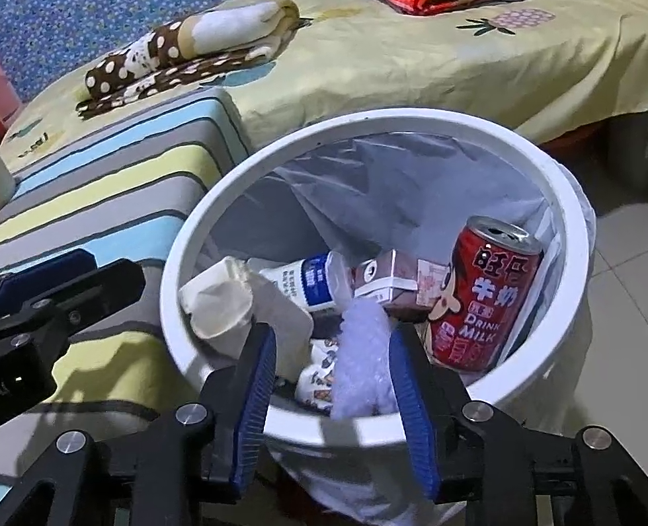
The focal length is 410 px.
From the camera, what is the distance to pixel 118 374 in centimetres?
19.9

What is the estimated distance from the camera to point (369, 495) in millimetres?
183

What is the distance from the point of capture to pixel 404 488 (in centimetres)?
18.0

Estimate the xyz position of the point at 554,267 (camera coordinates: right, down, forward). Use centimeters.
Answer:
(12.0, 0.4, 18.8)

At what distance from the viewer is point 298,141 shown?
298 millimetres

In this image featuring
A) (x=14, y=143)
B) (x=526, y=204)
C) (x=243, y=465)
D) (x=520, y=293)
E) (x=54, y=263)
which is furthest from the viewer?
(x=14, y=143)

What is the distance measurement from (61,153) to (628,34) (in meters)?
0.923

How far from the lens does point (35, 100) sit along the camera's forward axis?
1.170 m

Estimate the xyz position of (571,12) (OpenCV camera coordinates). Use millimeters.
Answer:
(467, -459, 550)

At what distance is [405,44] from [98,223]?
52.7 cm

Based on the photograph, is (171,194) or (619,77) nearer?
(171,194)

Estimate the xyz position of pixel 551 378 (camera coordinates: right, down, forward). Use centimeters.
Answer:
(10.8, 5.7, 16.8)

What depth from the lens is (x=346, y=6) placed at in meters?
0.828

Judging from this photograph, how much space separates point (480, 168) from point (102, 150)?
41.6cm

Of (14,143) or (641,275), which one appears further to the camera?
(14,143)

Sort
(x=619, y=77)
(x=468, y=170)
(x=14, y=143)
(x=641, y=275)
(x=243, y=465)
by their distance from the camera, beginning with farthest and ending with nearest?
1. (x=14, y=143)
2. (x=641, y=275)
3. (x=619, y=77)
4. (x=468, y=170)
5. (x=243, y=465)

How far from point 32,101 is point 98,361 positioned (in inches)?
60.82

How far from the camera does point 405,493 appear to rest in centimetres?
18.4

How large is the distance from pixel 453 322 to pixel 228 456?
0.176 m

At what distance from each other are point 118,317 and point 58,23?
1.567 meters

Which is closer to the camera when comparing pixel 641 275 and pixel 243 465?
pixel 243 465

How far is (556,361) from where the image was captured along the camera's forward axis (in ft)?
0.483

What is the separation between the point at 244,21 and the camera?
643 mm
